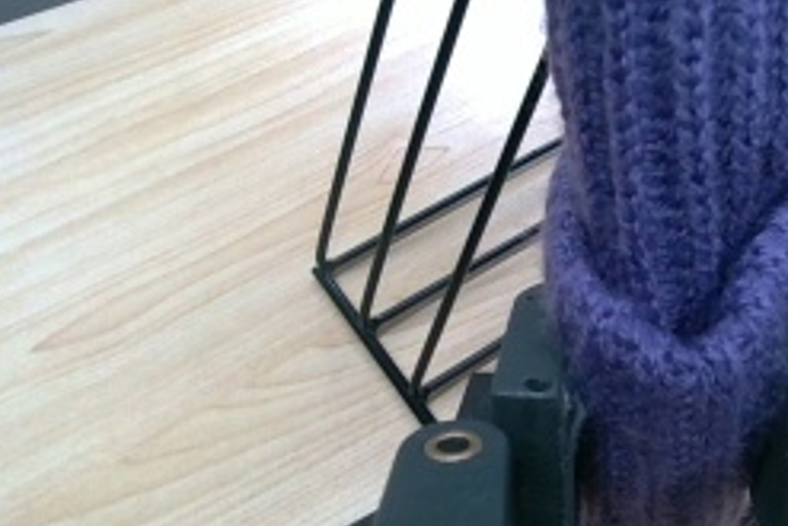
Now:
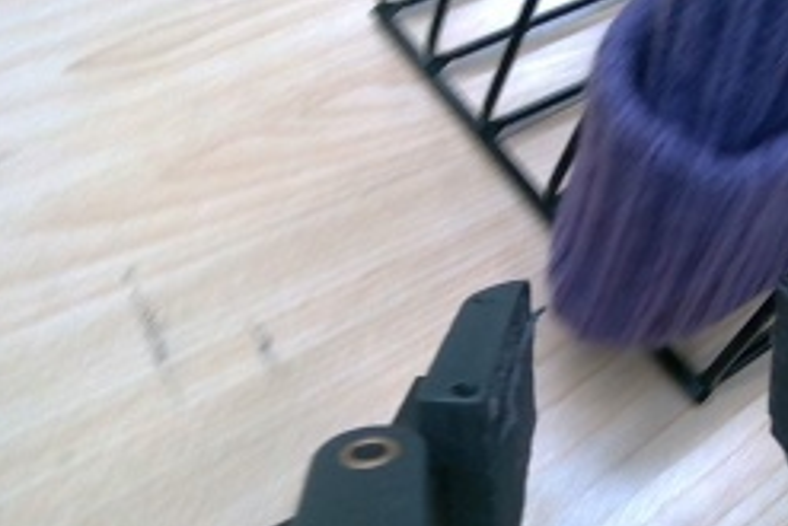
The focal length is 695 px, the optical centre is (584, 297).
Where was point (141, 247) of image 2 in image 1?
out of view
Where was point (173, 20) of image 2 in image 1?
[131, 289]
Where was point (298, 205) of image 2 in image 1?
[247, 486]
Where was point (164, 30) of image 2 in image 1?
[122, 300]
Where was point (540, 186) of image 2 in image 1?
hidden
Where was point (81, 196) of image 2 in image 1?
[47, 489]
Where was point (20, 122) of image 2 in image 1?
out of view
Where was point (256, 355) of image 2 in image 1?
out of view
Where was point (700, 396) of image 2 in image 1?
out of view
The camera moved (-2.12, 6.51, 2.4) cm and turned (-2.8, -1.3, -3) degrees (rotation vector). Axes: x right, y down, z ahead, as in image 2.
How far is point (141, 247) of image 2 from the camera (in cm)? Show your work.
Same point in image 1: out of view, so can't triangulate
Estimated depth ~ 17.5 cm
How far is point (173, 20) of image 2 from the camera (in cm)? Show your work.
Same point in image 1: (131, 289)
Lens distortion: small
Corrected for the turn = (131, 289) rotated by (2.8, 1.3, 3) degrees = (154, 232)
Parallax in y = 232 - 20 = 212 px
Pixels from centre = 232 - 297 = -65 px
Depth = (focal length * move down - pixels from centre * move ahead) / parallax = (695 * 6.51 - (-65) * 2.4) / 212 = (4524.45 - (-156)) / 212 = 4680.45 / 212 = 22.1 cm
